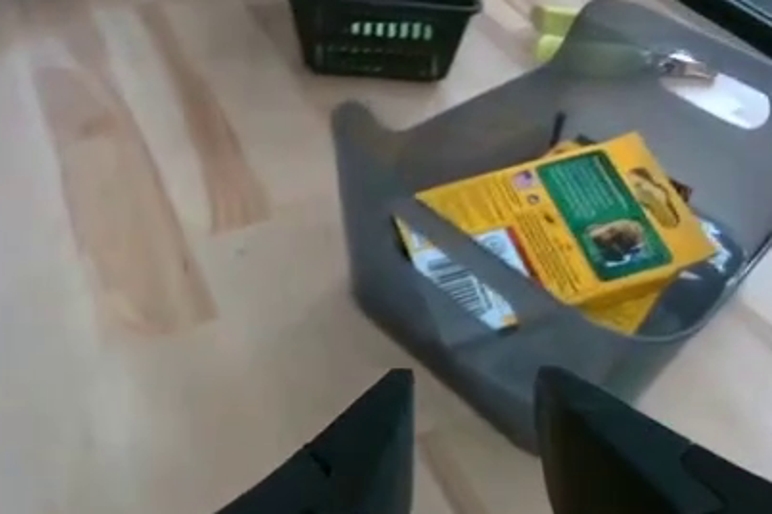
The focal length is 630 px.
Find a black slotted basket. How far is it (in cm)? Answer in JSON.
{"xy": [382, 4], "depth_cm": 34.4}
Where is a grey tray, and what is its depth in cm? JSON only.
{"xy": [757, 171], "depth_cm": 29.5}
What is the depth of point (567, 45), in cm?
30.5
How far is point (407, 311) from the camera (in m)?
0.240
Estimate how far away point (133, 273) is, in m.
0.260
